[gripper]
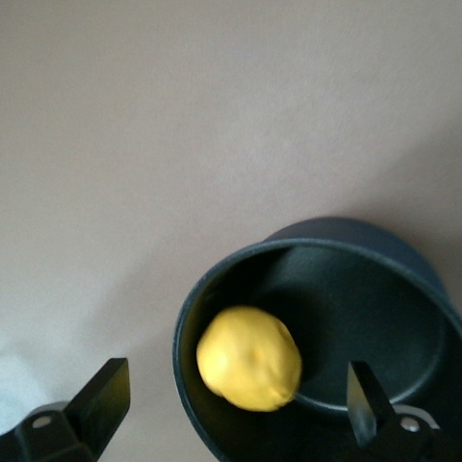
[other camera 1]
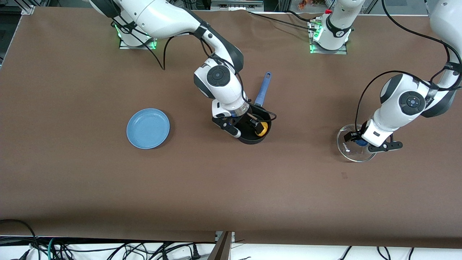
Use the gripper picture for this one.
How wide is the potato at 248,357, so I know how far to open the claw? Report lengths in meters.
0.070 metres or so.
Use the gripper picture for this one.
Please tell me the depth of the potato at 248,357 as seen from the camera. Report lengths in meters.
Estimated at 0.227 metres.
